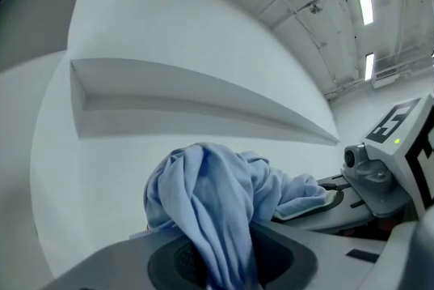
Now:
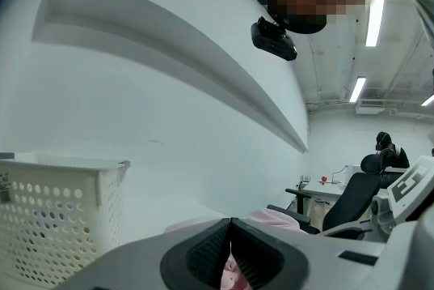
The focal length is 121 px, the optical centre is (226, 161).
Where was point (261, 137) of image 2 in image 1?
[303, 152]
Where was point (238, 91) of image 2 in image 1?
[278, 122]
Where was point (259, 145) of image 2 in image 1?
[304, 161]
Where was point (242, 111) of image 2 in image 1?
[285, 138]
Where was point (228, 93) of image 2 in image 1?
[273, 128]
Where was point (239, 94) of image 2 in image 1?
[280, 123]
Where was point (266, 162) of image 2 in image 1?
[311, 173]
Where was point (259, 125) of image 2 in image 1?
[300, 143]
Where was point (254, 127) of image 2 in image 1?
[297, 147]
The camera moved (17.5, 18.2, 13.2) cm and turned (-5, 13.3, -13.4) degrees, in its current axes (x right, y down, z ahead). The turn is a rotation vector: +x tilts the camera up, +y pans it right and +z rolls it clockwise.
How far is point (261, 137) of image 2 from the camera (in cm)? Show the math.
Match in image 1: (303, 152)
Lens distortion: too large to triangulate
Depth by eye ≈ 107.7 cm
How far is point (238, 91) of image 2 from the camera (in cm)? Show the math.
Match in image 1: (278, 122)
Lens distortion: too large to triangulate
Depth by eye ≈ 77.3 cm
